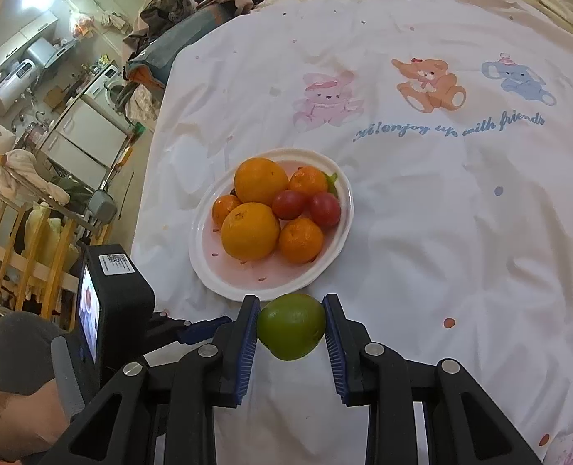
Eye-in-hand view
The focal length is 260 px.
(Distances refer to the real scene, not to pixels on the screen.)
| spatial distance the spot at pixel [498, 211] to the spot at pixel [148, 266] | 43 cm |
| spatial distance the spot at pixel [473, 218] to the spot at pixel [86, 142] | 281 cm |
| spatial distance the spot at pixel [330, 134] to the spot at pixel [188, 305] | 28 cm |
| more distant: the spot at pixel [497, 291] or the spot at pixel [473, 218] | the spot at pixel [473, 218] |
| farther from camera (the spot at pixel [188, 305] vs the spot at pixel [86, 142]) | the spot at pixel [86, 142] |
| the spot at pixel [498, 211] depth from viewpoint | 18 cm |
